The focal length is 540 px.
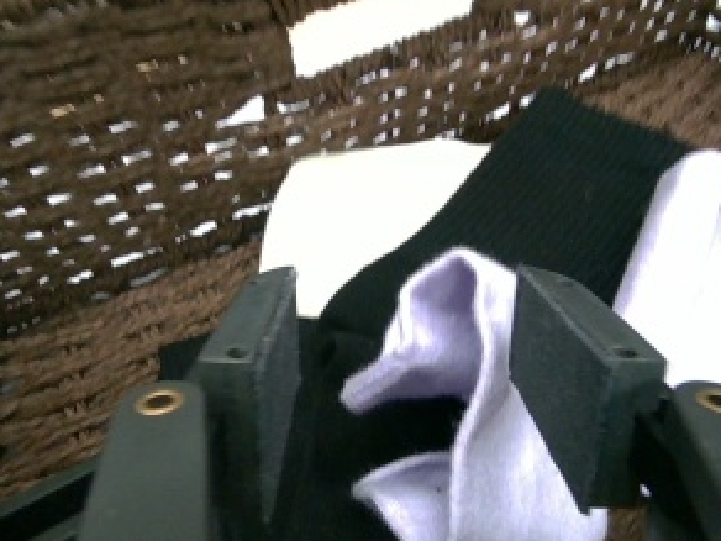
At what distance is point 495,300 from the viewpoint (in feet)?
0.315

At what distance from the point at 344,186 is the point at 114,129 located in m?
0.083

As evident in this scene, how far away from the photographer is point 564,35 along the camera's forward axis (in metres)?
0.232

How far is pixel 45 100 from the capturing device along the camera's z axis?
152mm

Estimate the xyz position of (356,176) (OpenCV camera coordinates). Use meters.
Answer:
(-0.002, -0.037, 0.211)

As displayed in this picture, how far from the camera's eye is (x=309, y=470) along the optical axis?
0.471 ft

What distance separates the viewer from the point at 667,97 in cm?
26.4

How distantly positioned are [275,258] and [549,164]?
10.5cm

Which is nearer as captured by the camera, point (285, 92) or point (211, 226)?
point (285, 92)

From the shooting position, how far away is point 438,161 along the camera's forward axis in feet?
0.709

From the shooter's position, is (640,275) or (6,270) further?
(6,270)

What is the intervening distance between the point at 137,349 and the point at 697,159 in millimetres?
197

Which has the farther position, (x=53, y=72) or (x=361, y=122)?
(x=361, y=122)

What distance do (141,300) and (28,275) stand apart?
40 mm

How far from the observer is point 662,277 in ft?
0.504

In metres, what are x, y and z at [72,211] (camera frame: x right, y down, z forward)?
(-0.098, -0.020, 0.180)

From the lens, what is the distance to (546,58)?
23.7cm

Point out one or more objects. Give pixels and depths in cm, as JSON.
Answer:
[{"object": "black cloth", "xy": [569, 193], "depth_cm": 19.1}, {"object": "lavender cloth", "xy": [514, 478], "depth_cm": 11.2}]
